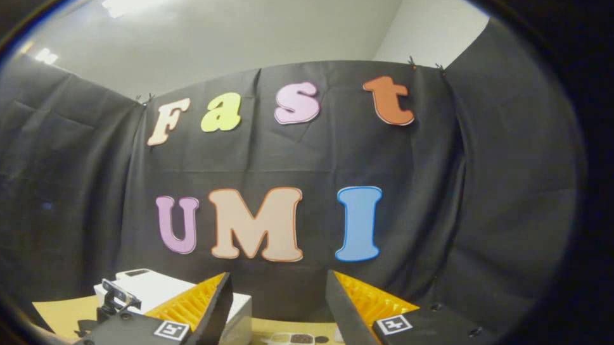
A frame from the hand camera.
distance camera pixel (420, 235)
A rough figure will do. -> 26 inches
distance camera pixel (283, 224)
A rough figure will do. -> 27 inches
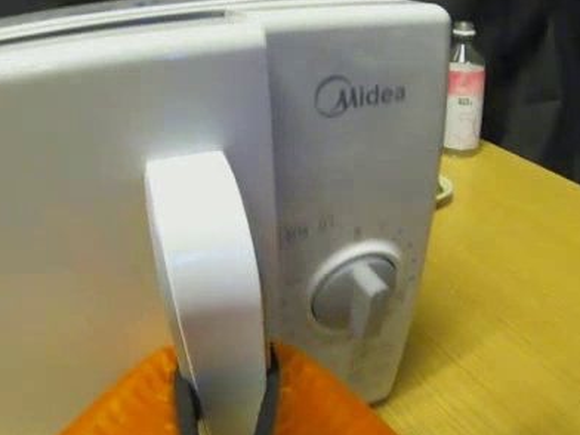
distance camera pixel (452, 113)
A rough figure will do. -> 21 inches
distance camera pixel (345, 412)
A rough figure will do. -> 4 inches
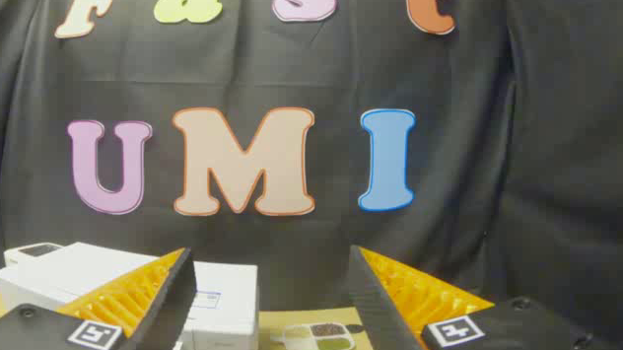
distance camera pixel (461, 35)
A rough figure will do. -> 33 inches
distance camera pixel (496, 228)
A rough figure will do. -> 36 inches
